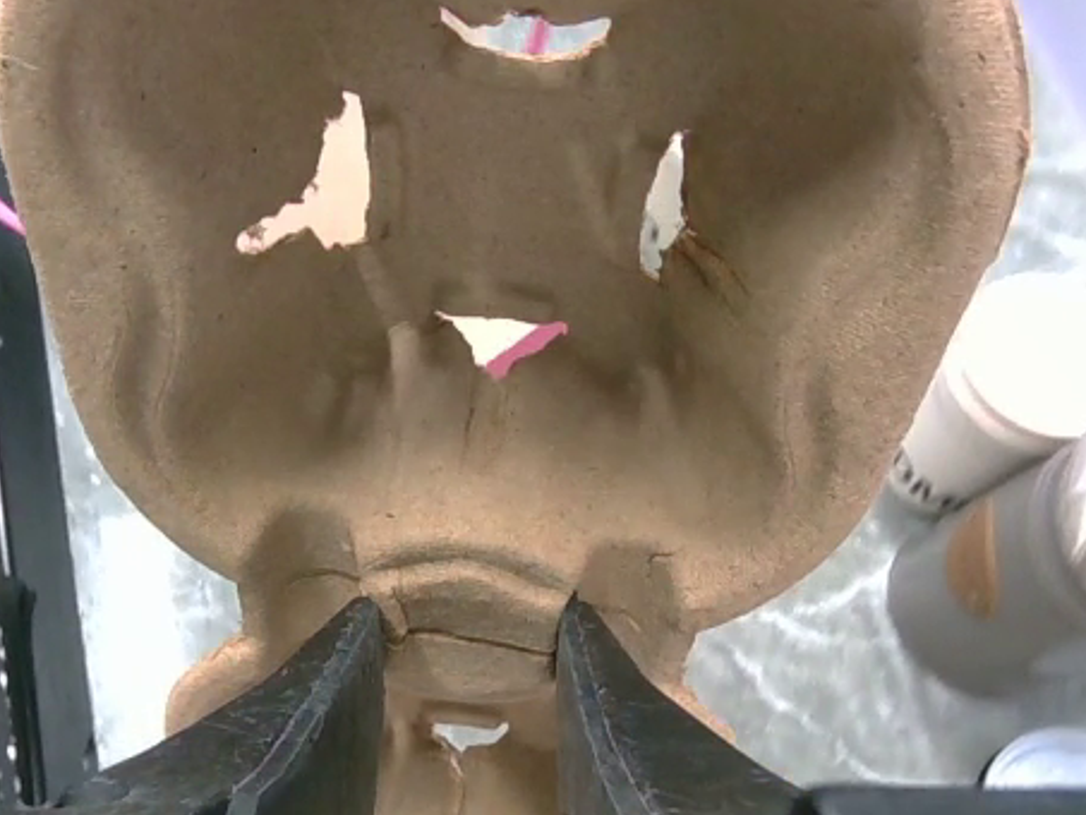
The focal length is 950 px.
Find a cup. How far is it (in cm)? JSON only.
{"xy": [1039, 351], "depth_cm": 45.9}
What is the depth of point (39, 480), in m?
0.522
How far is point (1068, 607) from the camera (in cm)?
40.8
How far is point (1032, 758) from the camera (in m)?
0.504
